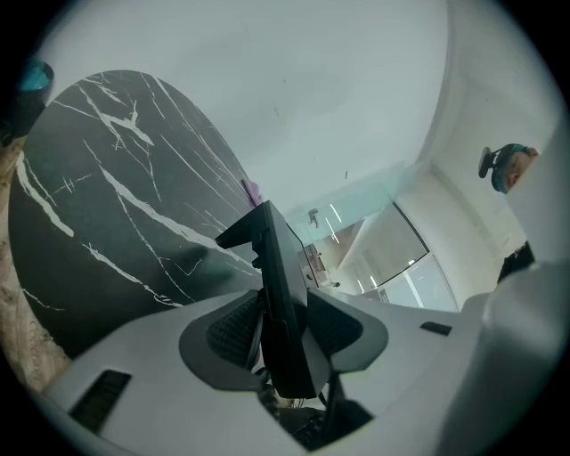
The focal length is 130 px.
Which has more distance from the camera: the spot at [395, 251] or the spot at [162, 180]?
The spot at [395, 251].
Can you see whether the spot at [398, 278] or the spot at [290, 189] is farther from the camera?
The spot at [398, 278].
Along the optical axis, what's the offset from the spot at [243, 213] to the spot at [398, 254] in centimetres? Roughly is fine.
Around 192 cm.
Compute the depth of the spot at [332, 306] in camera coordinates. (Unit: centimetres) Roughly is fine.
Around 8 cm.
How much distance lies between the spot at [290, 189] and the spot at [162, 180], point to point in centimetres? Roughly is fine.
Around 89 cm.
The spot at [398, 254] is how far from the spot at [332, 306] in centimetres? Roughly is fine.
Around 337 cm.
